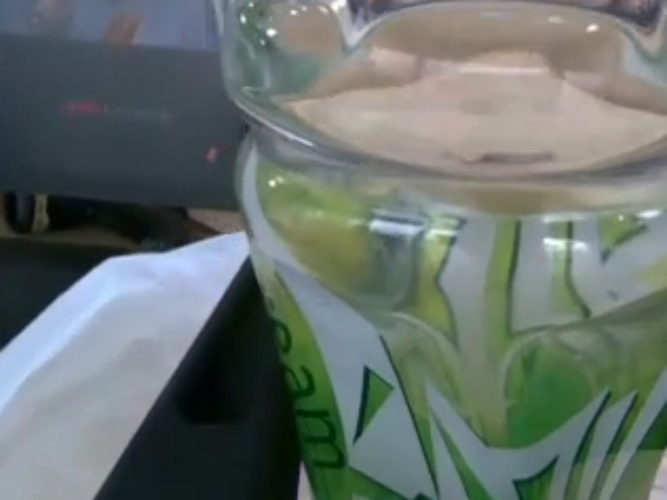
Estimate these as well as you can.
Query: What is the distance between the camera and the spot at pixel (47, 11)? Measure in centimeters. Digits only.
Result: 47.8
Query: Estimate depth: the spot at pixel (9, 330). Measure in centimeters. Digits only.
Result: 52.6
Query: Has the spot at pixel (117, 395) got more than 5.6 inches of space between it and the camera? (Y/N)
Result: Y
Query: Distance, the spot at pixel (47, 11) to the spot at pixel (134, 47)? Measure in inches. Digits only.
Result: 2.4
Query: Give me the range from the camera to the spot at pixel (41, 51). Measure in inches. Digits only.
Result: 19.0
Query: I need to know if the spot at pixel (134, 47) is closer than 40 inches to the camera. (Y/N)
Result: Y
